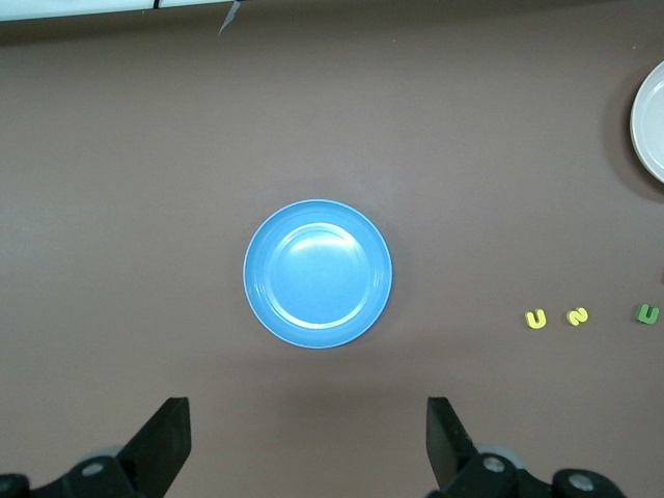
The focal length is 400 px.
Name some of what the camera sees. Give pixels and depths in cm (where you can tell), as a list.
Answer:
- blue plate (316, 274): 55.0 cm
- cream-white plate (654, 123)

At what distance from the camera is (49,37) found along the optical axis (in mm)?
581

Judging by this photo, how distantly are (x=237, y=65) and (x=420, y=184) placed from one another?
0.310 metres

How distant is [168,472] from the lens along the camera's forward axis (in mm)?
131

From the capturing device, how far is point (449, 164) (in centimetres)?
55.4

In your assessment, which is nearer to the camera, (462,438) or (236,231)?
(462,438)

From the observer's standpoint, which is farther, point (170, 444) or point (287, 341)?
point (287, 341)

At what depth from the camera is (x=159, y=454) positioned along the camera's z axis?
12.4cm

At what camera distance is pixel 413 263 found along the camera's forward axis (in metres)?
0.553

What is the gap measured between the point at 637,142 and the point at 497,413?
40.5 centimetres

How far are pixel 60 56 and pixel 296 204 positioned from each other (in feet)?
1.355

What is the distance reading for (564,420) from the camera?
1.775 feet

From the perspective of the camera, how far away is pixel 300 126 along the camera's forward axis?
56.3cm

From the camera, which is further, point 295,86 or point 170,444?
point 295,86

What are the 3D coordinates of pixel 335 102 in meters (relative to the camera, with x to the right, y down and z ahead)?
(0.001, -0.212, 0.562)

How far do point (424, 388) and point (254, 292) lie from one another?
267 millimetres

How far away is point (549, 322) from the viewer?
0.545m

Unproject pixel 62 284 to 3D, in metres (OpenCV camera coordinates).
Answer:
(-0.390, 0.045, 0.570)
